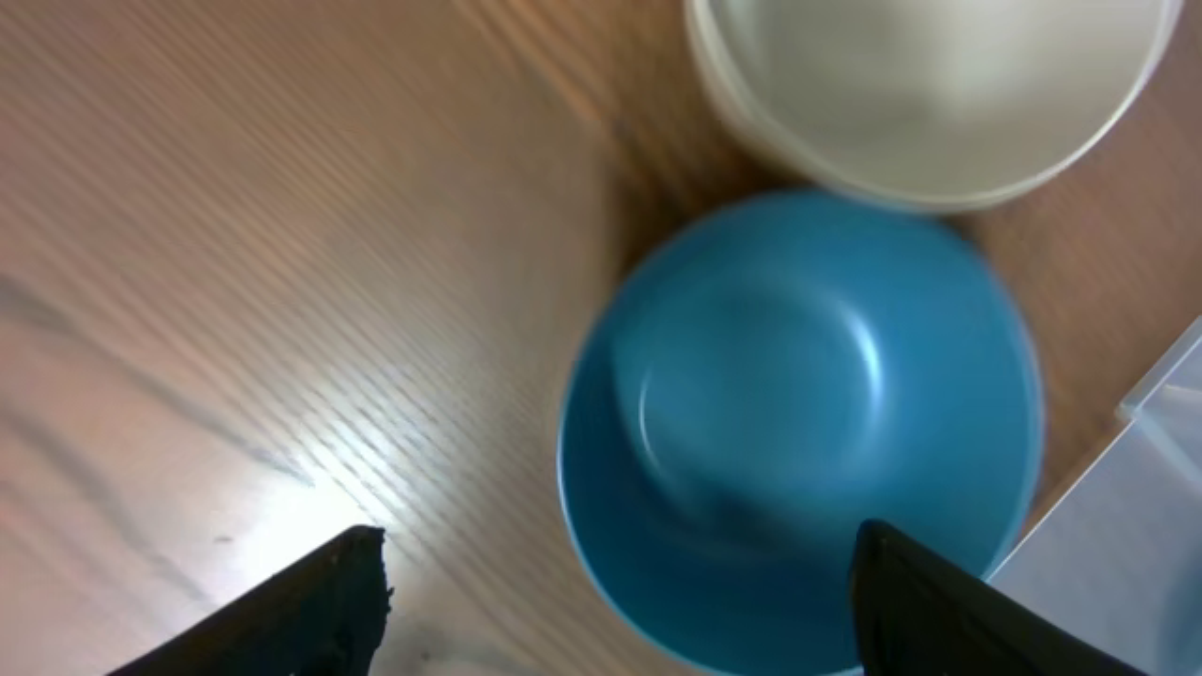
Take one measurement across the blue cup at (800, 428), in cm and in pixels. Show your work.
Real span ≈ 16.3 cm
Endpoints: (592, 577), (1000, 285)
Span in pixels = √((1000 - 592)² + (577 - 285)²) = 502 px
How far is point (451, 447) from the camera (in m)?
0.249
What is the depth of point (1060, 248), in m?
0.271
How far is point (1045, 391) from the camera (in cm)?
27.8
